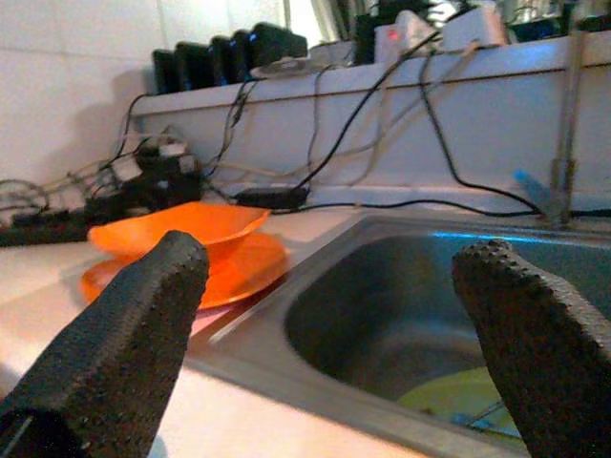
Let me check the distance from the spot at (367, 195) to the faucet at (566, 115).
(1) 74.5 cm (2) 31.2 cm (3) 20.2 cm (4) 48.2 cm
2
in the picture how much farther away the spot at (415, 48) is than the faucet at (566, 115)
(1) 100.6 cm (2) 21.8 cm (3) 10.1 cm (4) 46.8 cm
3
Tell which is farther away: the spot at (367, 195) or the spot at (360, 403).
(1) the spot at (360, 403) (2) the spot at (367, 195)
2
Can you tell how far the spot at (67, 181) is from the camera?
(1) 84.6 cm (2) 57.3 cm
1
